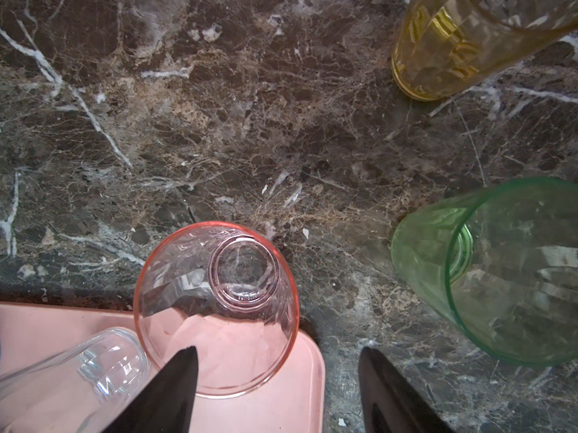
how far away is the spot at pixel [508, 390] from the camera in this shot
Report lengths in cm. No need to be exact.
21 cm

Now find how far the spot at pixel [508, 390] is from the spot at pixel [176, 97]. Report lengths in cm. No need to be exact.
37 cm

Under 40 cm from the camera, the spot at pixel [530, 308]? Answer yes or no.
yes

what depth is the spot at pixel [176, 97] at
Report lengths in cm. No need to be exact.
21 cm

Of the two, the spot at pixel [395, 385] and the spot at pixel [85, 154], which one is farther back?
the spot at pixel [85, 154]

